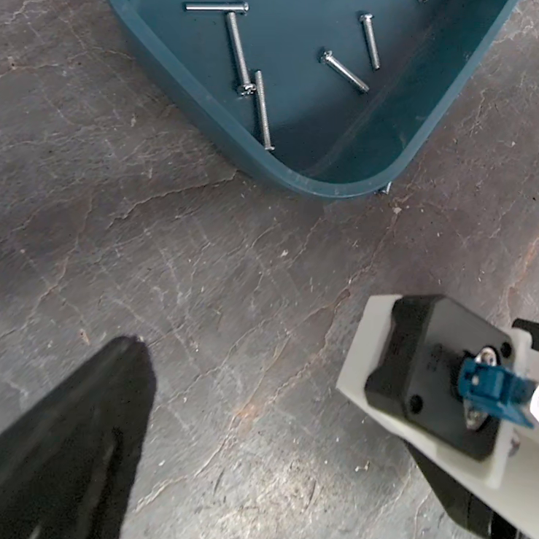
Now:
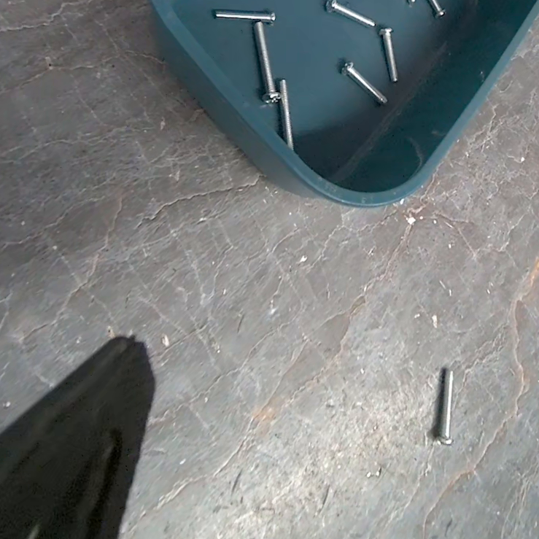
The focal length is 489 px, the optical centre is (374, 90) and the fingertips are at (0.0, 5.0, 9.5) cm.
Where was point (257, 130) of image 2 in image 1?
[223, 126]
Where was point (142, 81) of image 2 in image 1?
[110, 78]
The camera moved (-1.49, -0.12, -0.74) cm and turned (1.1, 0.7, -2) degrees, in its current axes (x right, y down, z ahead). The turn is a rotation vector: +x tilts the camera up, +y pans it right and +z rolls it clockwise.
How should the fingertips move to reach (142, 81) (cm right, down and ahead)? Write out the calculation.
Match in image 1: (110, 78)
Lens distortion: small
Corrected for the turn = (110, 78) rotated by (-1.1, -0.7, 2) degrees = (103, 78)
Parallax in x = 103 - 142 = -39 px
Pixels from centre = 103 - 374 = -271 px
Depth = (focal length * move right - pixels from centre * move ahead) / parallax = (489 * (-1.49) - (-271) * (-0.74)) / (-39) = (-728.61 - 200.54) / (-39) = -929.15 / (-39) = 23.8 cm
Right of the camera = (x - centre x) * depth / focal length = (142 - 374) * 23.8 / 489 = -11.3 cm
Down from the camera = (y - centre y) * depth / focal length = (81 - 90) * 23.8 / 489 = -0.4 cm
Offset = (right, down, depth) - fingertips = (-11.3, -0.4, 23.8) - (0.0, 5.0, 9.5) = (-11.3, -5.4, 14.3) cm
Is that point where the fingertips would close? no
